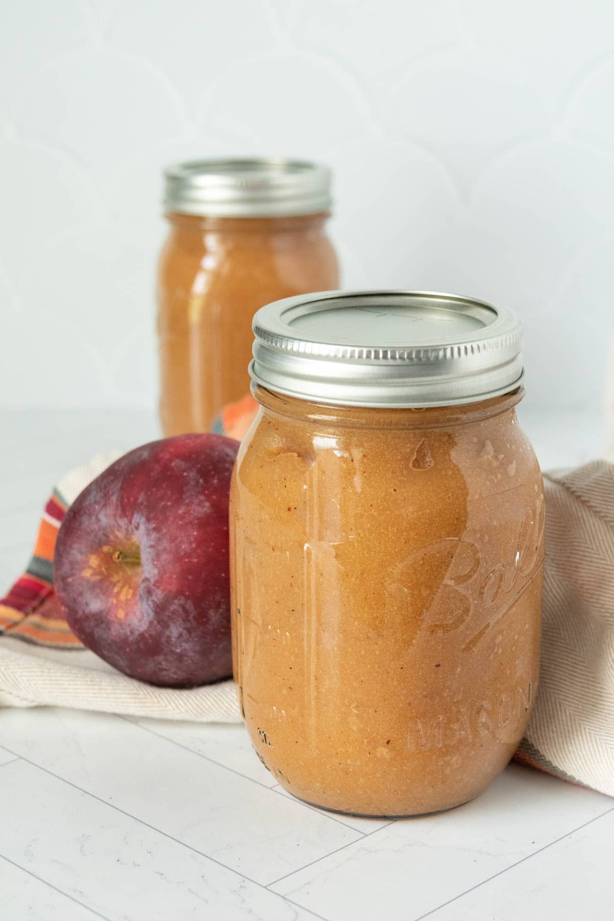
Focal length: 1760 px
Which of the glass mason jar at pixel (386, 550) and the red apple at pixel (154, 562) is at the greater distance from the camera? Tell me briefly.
The red apple is more distant.
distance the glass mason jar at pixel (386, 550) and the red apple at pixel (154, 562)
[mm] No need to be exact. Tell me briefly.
Just about 100 millimetres.
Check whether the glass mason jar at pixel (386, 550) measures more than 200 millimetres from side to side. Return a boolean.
false
